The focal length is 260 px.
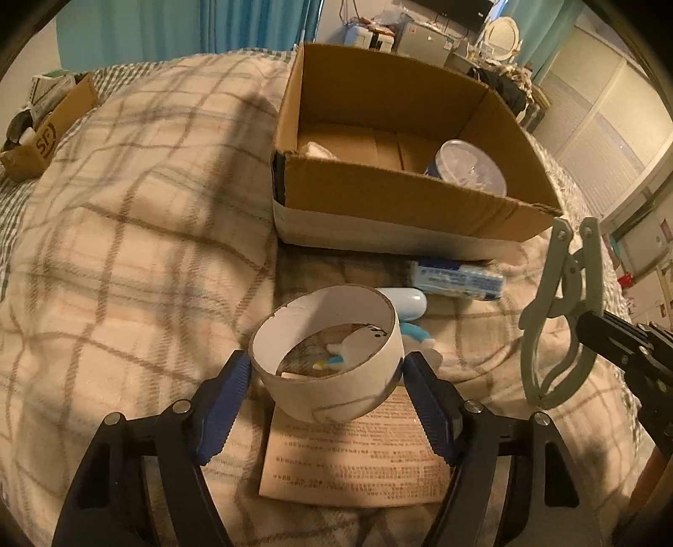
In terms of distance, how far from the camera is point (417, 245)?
18.1cm

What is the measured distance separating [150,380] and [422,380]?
12.6 cm

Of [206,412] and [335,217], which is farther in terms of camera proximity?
[335,217]

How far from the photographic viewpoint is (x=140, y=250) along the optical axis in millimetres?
126

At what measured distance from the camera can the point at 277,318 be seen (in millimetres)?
150

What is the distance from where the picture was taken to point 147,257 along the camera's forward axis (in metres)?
0.13

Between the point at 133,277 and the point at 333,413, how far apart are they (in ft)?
0.43

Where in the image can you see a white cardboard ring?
[326, 370]

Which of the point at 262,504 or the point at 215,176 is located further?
the point at 215,176

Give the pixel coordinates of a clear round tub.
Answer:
(467, 166)

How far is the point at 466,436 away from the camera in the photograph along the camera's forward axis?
0.06 metres

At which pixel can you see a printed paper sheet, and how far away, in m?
(353, 463), 0.111 m

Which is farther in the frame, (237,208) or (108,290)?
(237,208)

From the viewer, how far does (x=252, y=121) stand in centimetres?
20.1

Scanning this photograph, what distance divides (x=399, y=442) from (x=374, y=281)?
0.412ft

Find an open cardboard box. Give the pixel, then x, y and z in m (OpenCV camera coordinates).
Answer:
(404, 185), at (0.041, -0.054, 0.125)

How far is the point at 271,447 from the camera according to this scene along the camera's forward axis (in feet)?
0.37

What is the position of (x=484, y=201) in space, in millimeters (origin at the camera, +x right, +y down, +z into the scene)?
(95, -52, 129)

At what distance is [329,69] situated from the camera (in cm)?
19.4

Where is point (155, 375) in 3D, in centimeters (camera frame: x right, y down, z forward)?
(-8.8, 4.6, 10.7)

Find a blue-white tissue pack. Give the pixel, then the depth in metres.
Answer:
(454, 280), 0.166 metres

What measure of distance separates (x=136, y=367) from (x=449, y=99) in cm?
36.9
